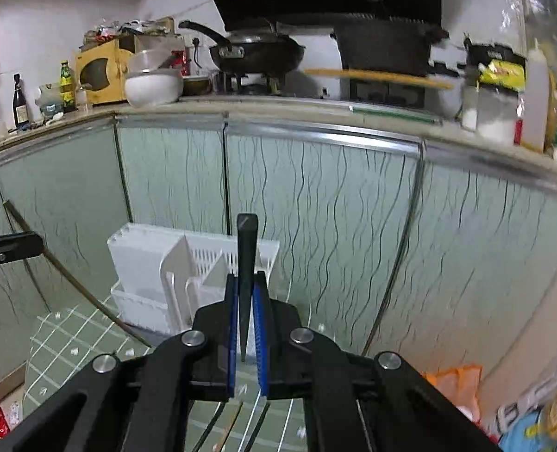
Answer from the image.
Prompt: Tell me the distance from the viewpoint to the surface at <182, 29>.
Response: Depth: 112.3 centimeters.

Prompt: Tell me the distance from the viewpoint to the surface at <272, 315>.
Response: Depth: 9.6 centimeters.

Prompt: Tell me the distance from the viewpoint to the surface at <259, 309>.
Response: Depth: 9.9 centimeters.

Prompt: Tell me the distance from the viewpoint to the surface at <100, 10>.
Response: Depth: 95.3 centimeters.

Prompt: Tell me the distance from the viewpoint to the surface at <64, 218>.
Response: Depth: 70.6 centimeters.

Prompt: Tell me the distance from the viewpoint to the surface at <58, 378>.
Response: Depth: 30.5 centimeters.

